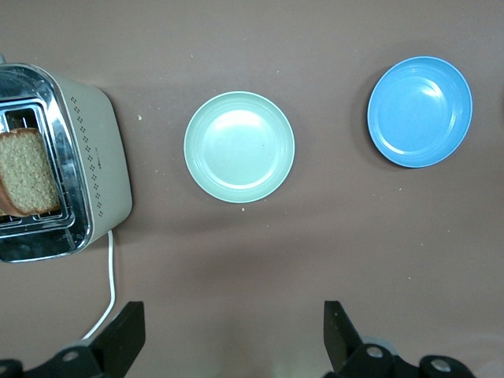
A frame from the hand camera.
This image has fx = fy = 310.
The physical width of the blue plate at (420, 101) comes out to 19.7 cm.
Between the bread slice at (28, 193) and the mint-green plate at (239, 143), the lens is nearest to the bread slice.
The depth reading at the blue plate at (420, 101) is 57.0 cm.
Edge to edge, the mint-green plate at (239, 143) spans 19.9 cm.
